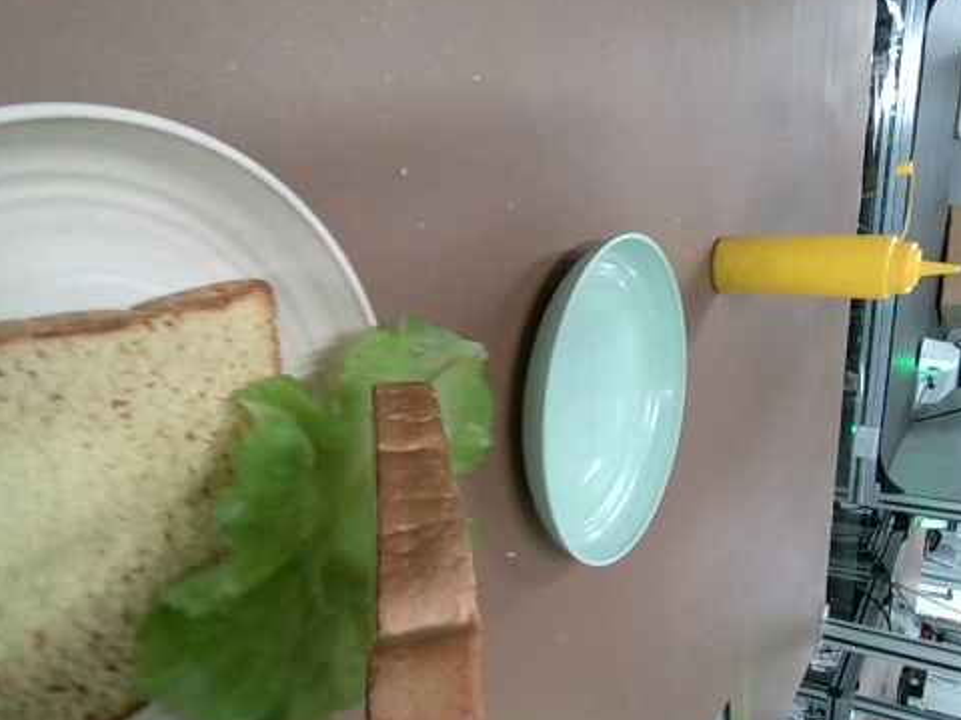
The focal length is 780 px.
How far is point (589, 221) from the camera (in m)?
0.461
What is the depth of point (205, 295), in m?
0.233
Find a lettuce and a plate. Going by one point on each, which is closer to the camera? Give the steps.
Lettuce: at (257, 643), depth ≈ 24.1 cm
Plate: at (603, 405), depth ≈ 49.8 cm
Compare the depths: 24.1 < 49.8
Closer: lettuce
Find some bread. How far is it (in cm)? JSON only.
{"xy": [29, 469], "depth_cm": 19.1}
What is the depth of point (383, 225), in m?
0.315
